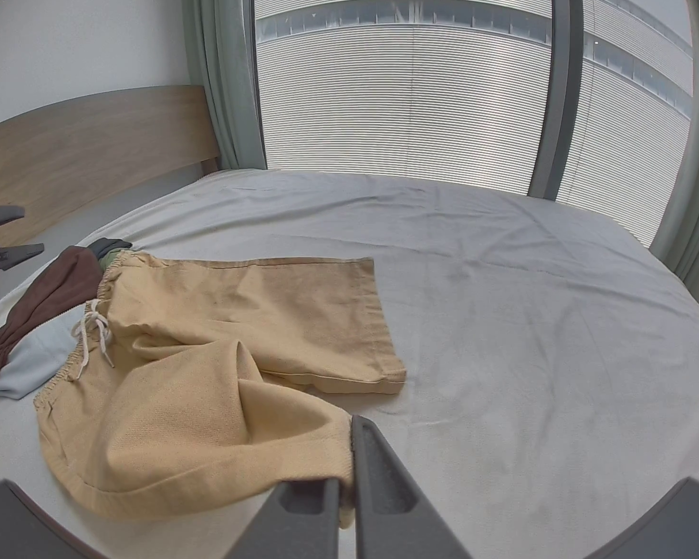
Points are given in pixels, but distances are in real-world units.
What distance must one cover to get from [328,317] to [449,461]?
0.659ft

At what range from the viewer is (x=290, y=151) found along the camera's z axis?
1100 millimetres

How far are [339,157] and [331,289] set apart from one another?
916 millimetres

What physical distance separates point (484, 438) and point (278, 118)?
4.300ft

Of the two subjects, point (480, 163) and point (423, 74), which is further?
point (480, 163)

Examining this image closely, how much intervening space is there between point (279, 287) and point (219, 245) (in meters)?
0.22

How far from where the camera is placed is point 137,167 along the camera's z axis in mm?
736

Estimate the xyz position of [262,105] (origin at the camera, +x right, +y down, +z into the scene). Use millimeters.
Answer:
(-411, -833, 997)

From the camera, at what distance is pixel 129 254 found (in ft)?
1.15

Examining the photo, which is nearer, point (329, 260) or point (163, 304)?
point (163, 304)

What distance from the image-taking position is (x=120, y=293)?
240mm

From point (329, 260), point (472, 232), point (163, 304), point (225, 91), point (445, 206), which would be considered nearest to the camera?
point (163, 304)

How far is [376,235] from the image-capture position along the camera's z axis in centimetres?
49.4

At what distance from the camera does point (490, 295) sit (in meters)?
0.34

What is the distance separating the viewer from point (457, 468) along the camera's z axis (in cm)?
15.9

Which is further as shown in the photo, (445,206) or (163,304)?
(445,206)

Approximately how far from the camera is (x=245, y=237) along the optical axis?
494 mm

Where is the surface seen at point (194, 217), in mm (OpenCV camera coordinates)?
(-427, -174, 606)

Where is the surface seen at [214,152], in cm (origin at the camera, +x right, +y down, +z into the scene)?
(-68.9, -65.5, 109.2)

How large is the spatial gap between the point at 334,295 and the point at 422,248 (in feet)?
0.71

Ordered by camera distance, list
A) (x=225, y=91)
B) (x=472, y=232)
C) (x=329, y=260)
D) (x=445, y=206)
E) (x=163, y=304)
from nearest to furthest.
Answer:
(x=163, y=304) → (x=329, y=260) → (x=472, y=232) → (x=445, y=206) → (x=225, y=91)

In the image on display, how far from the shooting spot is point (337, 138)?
1.02 metres

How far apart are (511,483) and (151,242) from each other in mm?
752
